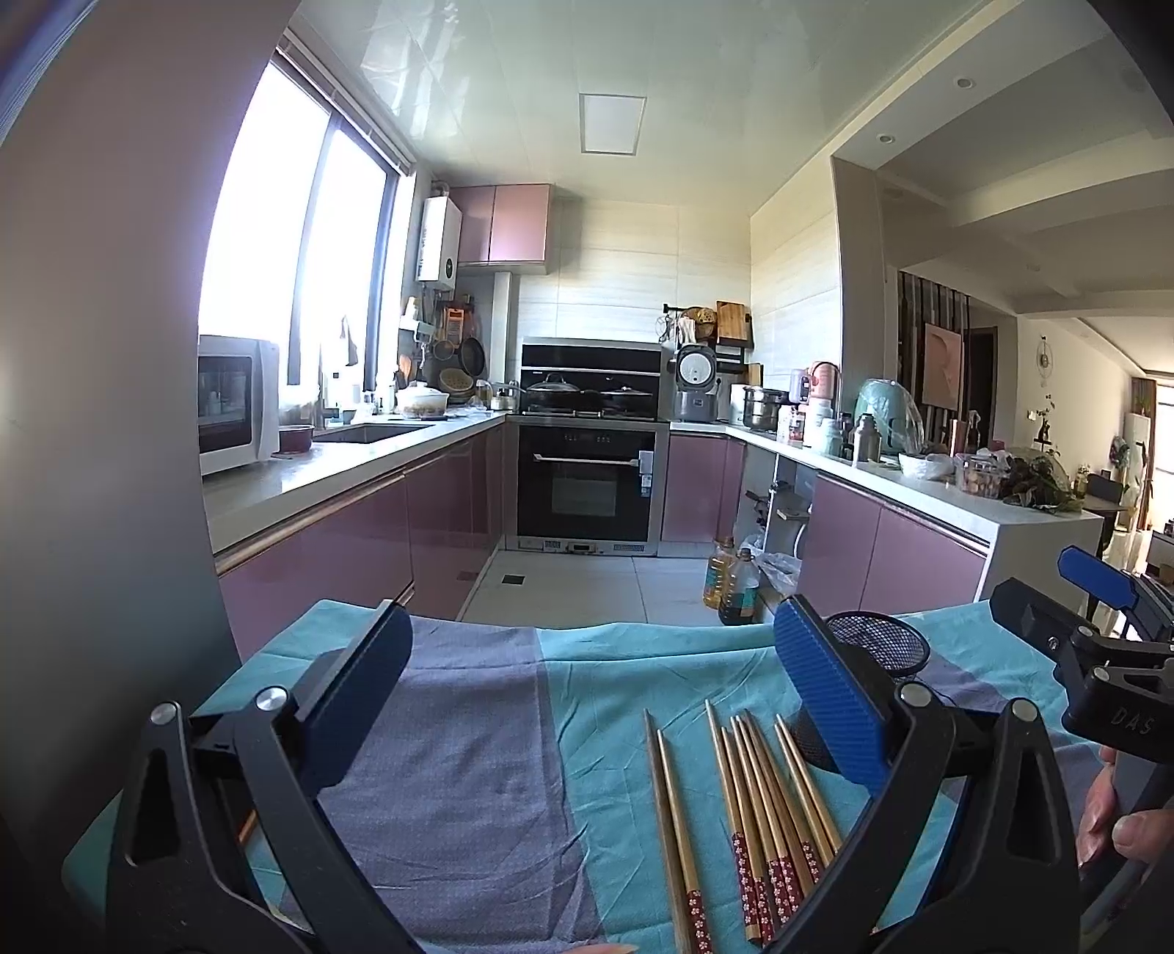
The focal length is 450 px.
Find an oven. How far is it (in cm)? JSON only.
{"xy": [585, 485], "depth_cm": 239.2}
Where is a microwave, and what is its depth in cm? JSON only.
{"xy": [238, 369], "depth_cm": 61.1}
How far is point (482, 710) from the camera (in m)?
0.260
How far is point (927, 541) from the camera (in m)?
0.787
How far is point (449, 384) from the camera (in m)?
2.543
